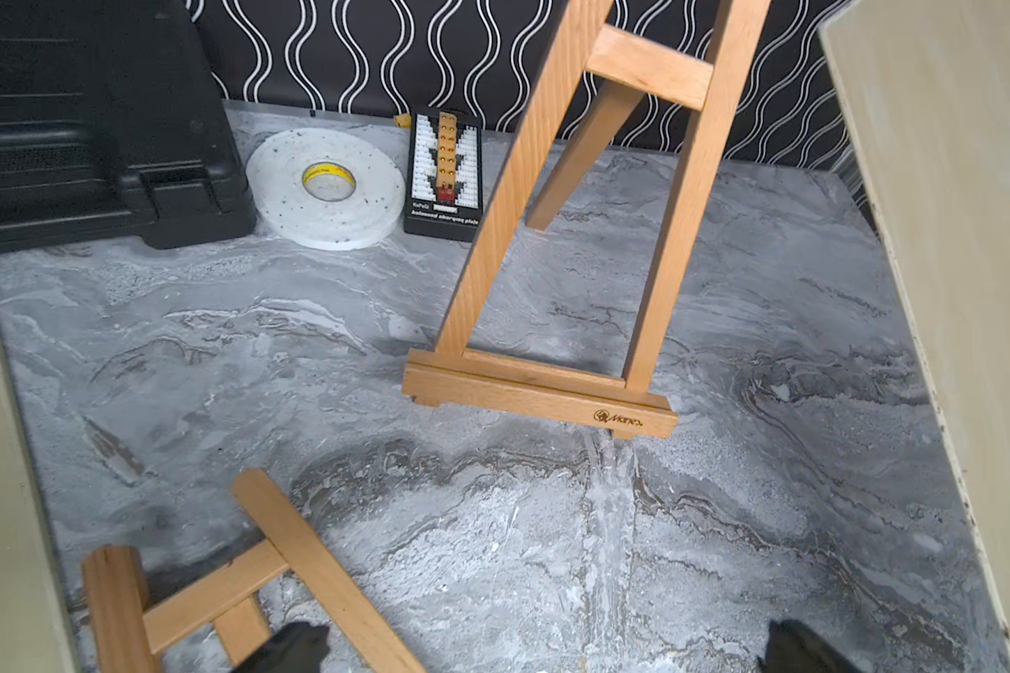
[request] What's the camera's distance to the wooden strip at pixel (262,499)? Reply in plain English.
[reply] 25.7 centimetres, roughly.
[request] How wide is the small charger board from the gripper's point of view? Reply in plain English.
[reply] I'd estimate 6.4 centimetres.
